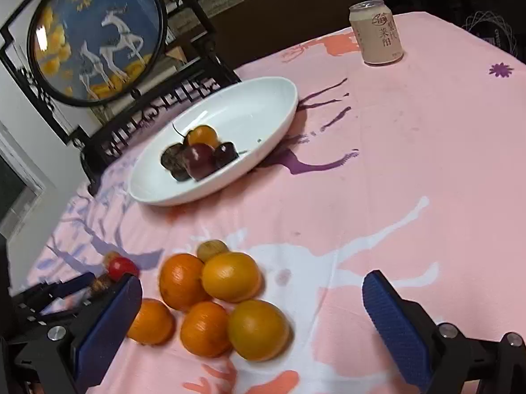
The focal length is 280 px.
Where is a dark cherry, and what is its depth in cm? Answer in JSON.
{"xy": [197, 156], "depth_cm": 28.9}
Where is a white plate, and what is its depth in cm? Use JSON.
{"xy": [251, 114], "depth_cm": 38.0}
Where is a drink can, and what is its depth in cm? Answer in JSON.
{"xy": [370, 18], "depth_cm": 28.5}
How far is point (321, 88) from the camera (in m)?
0.351
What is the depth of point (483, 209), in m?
0.135
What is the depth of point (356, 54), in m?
0.394
